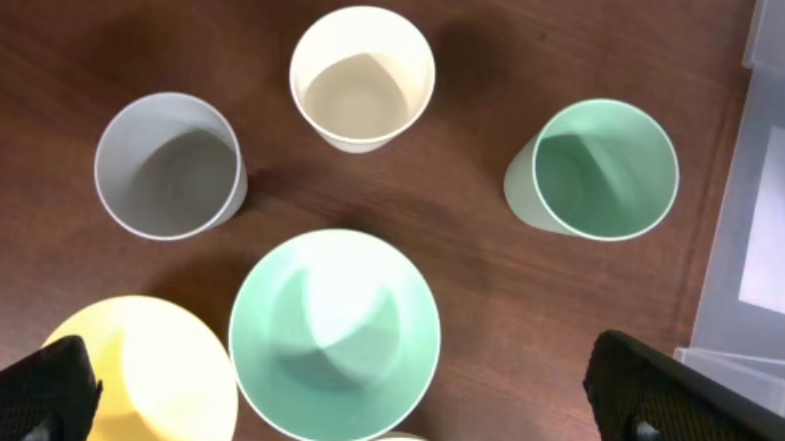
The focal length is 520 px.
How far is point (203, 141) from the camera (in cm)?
35.6
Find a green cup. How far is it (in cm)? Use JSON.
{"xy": [336, 328], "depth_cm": 33.9}
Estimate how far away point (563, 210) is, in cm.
34.9
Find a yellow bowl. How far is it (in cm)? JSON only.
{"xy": [159, 355], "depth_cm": 33.6}
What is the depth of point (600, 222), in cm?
31.6
